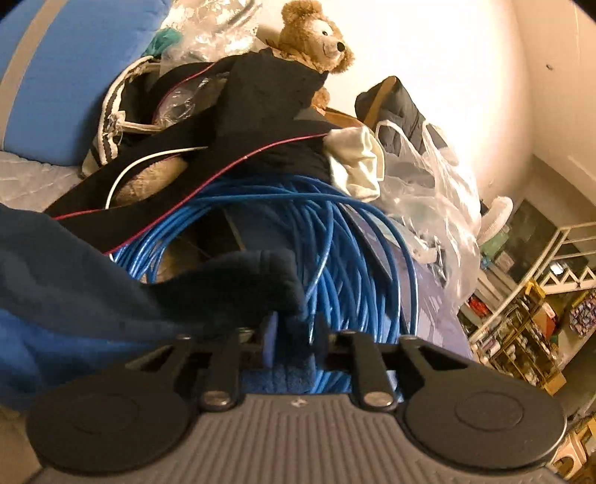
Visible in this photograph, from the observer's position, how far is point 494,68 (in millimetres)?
1099

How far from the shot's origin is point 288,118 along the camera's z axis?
349mm

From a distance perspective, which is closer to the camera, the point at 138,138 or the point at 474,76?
the point at 138,138

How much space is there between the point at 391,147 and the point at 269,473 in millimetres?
670

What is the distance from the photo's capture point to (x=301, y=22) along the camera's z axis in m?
0.523

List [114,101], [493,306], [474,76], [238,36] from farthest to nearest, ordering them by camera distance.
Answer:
[493,306] > [474,76] > [238,36] > [114,101]

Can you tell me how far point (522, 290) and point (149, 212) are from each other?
3250 mm

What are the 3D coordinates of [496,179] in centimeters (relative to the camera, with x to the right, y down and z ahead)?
(191.6, -67.9, 205.8)

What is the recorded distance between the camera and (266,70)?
1.114 feet

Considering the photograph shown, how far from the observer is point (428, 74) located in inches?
38.22

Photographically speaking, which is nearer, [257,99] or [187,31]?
[257,99]

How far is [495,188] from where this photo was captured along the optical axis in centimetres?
219.2

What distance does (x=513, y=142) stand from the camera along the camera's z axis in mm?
1801

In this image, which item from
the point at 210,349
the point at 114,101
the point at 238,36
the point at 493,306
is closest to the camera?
the point at 210,349

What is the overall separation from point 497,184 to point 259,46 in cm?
274.4

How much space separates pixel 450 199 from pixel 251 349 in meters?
0.553

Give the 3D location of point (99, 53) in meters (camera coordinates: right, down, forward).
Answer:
(-0.284, -0.288, 0.245)

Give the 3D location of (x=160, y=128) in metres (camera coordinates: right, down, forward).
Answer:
(-0.174, -0.158, 0.301)

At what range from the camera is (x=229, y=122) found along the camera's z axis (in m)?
0.291

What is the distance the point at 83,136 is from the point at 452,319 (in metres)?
0.606

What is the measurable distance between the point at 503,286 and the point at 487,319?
0.708 metres

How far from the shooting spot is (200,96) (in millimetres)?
319

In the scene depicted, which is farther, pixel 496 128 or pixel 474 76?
pixel 496 128
